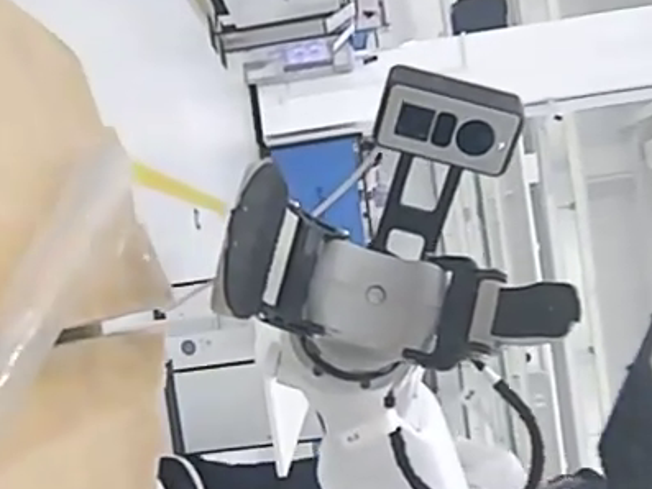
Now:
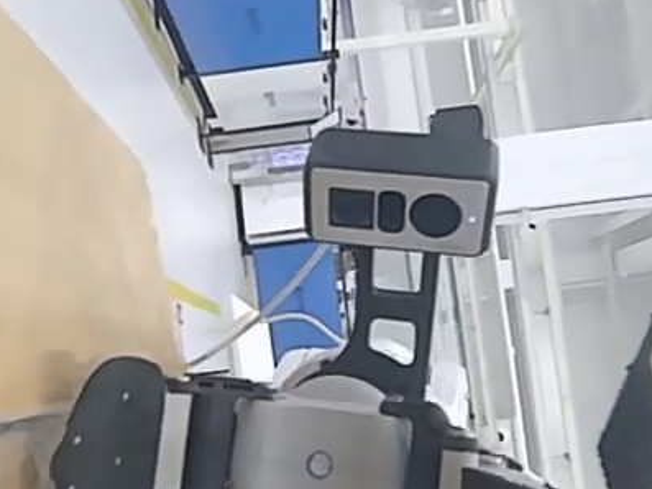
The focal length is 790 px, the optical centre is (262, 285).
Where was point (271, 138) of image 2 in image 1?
[287, 34]
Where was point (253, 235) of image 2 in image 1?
[271, 136]
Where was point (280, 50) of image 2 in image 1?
out of view
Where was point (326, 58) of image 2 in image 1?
out of view
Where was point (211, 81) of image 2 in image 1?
out of view
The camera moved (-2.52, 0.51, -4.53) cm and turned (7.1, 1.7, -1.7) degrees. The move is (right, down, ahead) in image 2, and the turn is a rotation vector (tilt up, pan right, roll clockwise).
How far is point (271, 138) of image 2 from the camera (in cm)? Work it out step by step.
Same point in image 1: (287, 34)
Lens distortion: small
Corrected for the turn = (287, 34) rotated by (-7.1, -1.7, 1.7) degrees = (269, 139)
Shift in x = 269 - 271 = -2 px, too small to triangulate
Depth by eye: about 574.4 cm
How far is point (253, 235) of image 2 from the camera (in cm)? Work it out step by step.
Same point in image 1: (271, 136)
Lens distortion: small
Corrected for the turn = (271, 136) rotated by (-7.1, -1.7, 1.7) degrees = (250, 236)
Shift in x = 250 - 253 = -3 px, too small to triangulate
Depth by eye: about 651.2 cm
